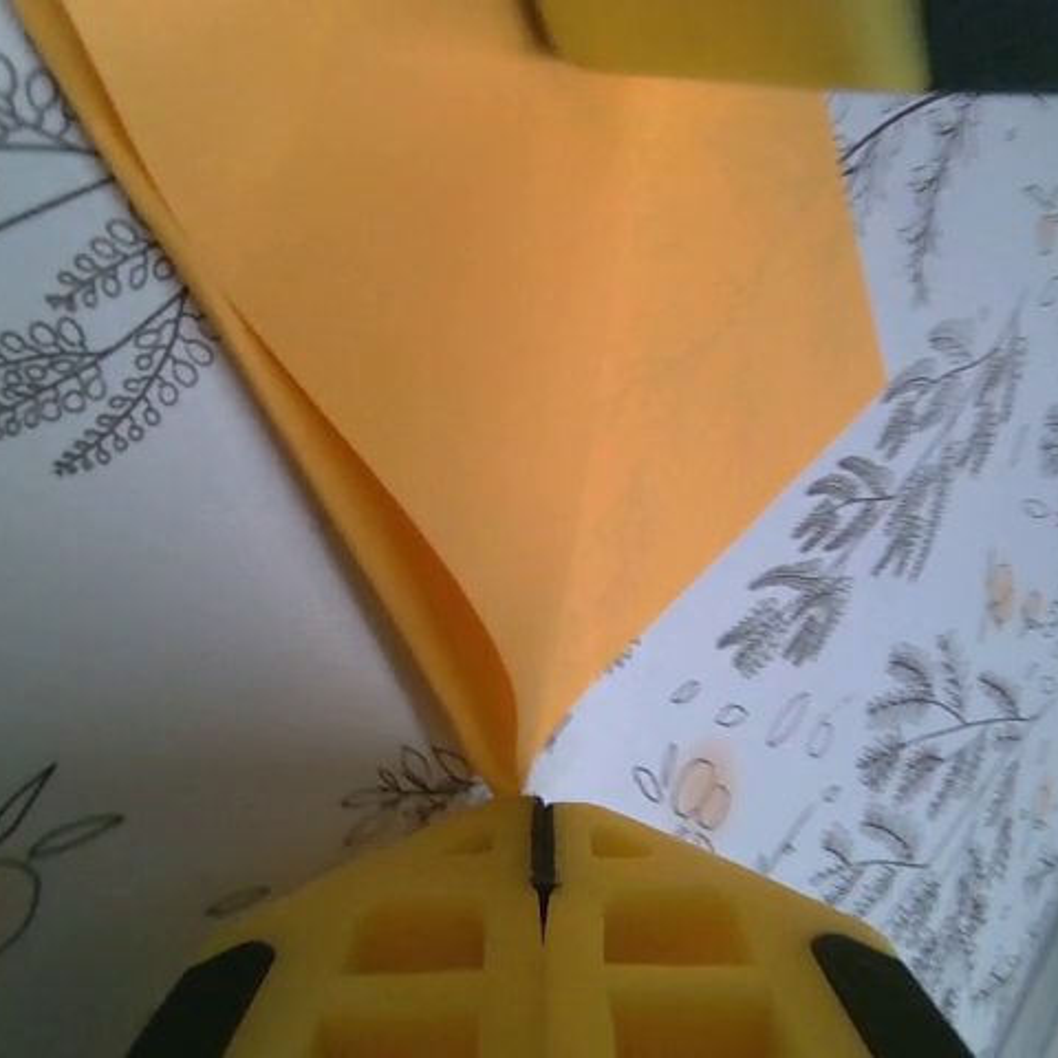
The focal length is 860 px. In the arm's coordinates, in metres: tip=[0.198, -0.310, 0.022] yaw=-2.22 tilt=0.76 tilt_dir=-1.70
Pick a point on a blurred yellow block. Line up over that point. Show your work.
Blurred yellow block: at (728, 34)
Going straight down, the gripper lands at: (497, 820)
Error right in the picture ≈ 0.006 m
Error up in the picture ≈ 0.078 m
Picture right, in the arm's axes = (cos(yaw), sin(yaw)) = (cos(-2.22), sin(-2.22)) = (-0.605, -0.797)
Picture up, in the arm's axes = (-sin(yaw), cos(yaw)) = (0.797, -0.605)
Move = error right * picture right + error up * picture up = 0.006 * (-0.605, -0.797) + 0.078 * (0.797, -0.605) = (0.059, -0.052) m
Goal = tip + move = (0.198, -0.310) + (0.059, -0.052) = (0.257, -0.362) m
Length of the move = sqrt(0.059^2 + (-0.052)^2) = 0.079 m
Lined up before the move (within 0.02 m)? 0.079 >= 0.02, so no
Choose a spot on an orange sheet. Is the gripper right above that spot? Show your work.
Orange sheet: at (563, 331)
Going straight down, the gripper lands at: (497, 820)
Error right in the picture ≈ 0.009 m
Error up in the picture ≈ 0.056 m
Picture right, in the arm's axes = (cos(yaw), sin(yaw)) = (cos(-2.22), sin(-2.22)) = (-0.605, -0.797)
Picture up, in the arm's axes = (-sin(yaw), cos(yaw)) = (0.797, -0.605)
Move = error right * picture right + error up * picture up = 0.009 * (-0.605, -0.797) + 0.056 * (0.797, -0.605) = (0.039, -0.041) m
Goal = tip + move = (0.198, -0.310) + (0.039, -0.041) = (0.237, -0.351) m
Length of the move = sqrt(0.039^2 + (-0.041)^2) = 0.057 m
Lined up (within 0.02 m)? 0.057 >= 0.02, so no
